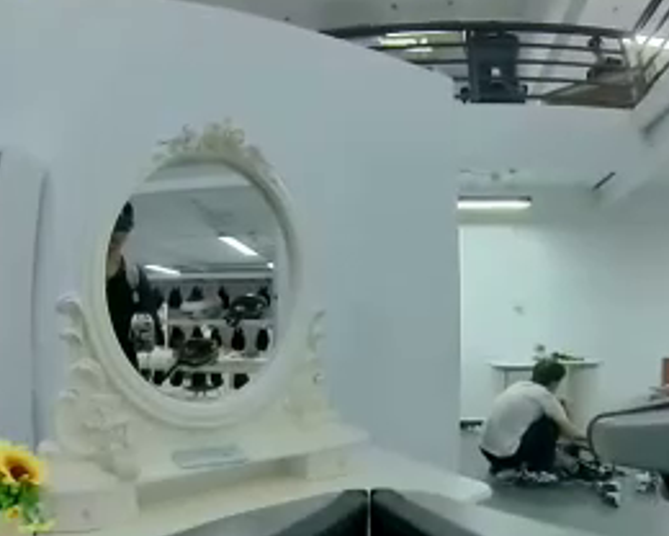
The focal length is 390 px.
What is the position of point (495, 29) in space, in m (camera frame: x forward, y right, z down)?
(3.051, 1.387, -2.155)

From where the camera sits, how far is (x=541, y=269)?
3.619 m

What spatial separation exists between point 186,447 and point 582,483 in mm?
2665

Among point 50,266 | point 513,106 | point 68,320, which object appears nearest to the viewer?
point 68,320

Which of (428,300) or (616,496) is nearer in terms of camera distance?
(428,300)

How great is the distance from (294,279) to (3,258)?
138.9cm

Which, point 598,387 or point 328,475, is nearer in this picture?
point 328,475

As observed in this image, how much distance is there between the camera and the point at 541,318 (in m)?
3.515

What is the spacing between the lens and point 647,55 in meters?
2.559

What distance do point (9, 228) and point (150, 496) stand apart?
1.473 m

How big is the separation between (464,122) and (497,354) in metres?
2.176

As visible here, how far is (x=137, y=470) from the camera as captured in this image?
2.078ft

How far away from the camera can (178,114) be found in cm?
153.3

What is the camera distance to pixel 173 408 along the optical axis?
0.766m

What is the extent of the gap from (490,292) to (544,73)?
6.901 ft

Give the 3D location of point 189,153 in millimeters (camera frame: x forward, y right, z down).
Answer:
(861, -332, -264)

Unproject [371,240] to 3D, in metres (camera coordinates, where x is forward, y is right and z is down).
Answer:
(1.273, 0.122, -0.090)

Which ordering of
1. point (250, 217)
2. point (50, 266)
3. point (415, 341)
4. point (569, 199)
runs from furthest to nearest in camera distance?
point (569, 199) > point (50, 266) > point (415, 341) > point (250, 217)

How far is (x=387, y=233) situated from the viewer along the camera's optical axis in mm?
1276

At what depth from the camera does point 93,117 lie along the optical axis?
1.619 meters

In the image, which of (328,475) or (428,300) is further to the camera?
(428,300)

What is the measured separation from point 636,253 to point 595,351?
1160mm

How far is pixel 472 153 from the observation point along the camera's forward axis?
3.104 metres
